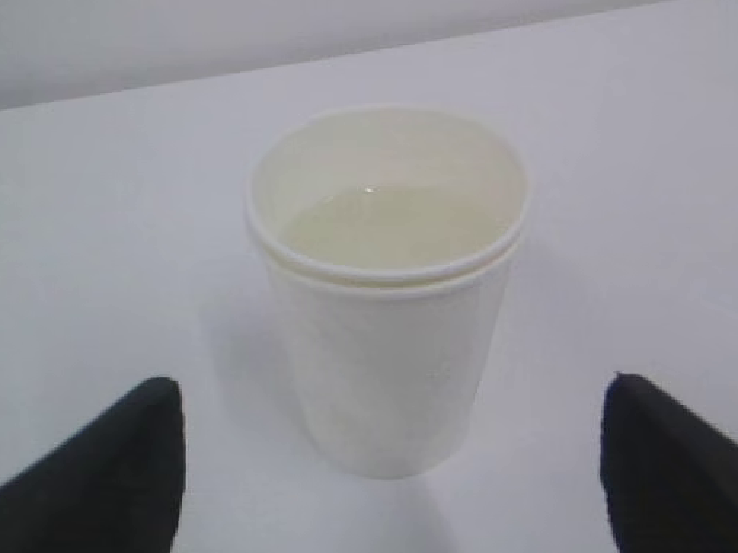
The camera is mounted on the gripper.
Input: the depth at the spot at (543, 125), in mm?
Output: Around 372 mm.
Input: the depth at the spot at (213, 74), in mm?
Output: Around 440 mm.
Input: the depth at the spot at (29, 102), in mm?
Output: Around 417 mm.
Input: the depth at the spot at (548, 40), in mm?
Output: Around 452 mm.
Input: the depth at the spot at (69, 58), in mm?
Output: Around 408 mm.
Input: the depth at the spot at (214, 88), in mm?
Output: Around 408 mm.
